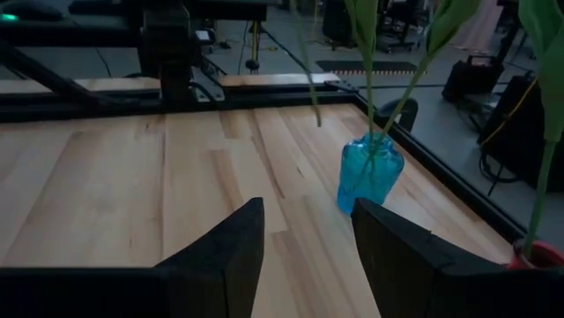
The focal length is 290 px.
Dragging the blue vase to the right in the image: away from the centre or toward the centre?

away from the centre

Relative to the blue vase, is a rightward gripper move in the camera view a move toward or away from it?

toward

